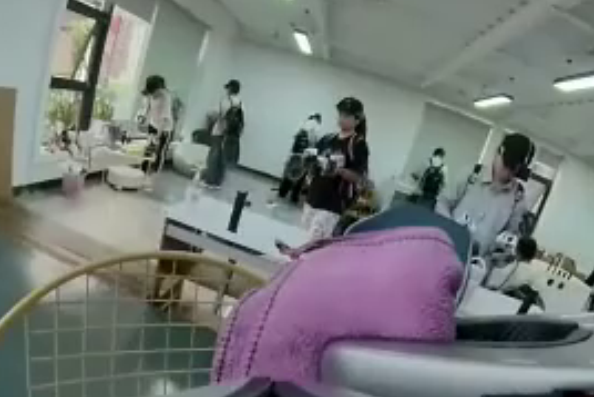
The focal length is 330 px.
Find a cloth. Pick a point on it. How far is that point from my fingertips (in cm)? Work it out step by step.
Where the fingertips would meet: pixel (289, 373), depth ≈ 11.0 cm
Cloth: pixel (340, 318), depth ≈ 11.8 cm
Forward = object depth - fingertip depth = 11.8 - 11.0 = 0.8 cm
Right of the fingertips ≈ 1.9 cm
Down from the fingertips ≈ -1.7 cm
Distance = sqrt(forward^2 + right^2 + down^2) = sqrt(0.8^2 + 1.9^2 + (-1.7)^2) = 2.7 cm
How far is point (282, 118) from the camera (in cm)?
503.4
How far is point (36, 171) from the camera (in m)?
2.843
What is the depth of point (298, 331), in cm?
12.1
